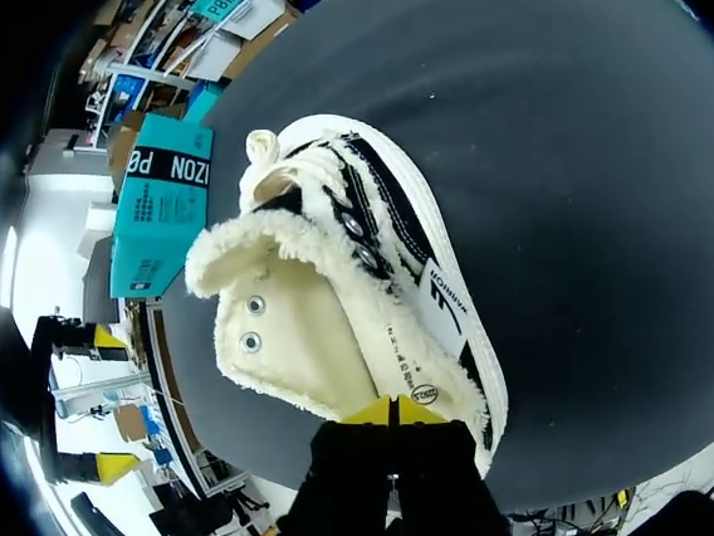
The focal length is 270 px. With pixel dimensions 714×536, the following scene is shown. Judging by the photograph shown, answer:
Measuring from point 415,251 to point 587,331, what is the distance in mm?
110

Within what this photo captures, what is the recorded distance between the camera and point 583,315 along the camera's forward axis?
0.105 metres

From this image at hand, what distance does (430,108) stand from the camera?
164 millimetres

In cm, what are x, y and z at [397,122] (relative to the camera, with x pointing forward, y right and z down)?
(17.9, 2.8, -11.2)

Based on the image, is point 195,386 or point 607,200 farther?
point 195,386

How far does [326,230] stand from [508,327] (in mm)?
118

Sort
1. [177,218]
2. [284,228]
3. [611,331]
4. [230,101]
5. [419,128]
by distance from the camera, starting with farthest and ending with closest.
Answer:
1. [230,101]
2. [177,218]
3. [419,128]
4. [611,331]
5. [284,228]

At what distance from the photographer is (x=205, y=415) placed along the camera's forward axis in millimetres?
377

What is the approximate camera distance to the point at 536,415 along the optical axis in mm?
113

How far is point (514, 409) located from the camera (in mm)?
122

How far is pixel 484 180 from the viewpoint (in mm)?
142

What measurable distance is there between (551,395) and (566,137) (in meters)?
0.160

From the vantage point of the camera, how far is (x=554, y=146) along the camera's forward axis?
0.116m

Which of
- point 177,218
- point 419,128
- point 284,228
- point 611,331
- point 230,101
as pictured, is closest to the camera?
point 284,228

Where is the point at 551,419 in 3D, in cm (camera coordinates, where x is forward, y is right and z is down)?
(10.7, 11.5, 9.0)

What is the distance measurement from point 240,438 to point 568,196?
45.2cm

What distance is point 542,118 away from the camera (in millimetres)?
119

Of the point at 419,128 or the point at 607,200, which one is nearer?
the point at 607,200

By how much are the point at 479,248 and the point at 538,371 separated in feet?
0.269

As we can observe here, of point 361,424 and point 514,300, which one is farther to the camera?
point 514,300

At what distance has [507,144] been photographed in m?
0.134

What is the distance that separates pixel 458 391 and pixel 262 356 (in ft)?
0.298

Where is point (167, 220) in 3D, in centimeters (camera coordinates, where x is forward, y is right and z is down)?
(29.7, -26.6, -7.2)
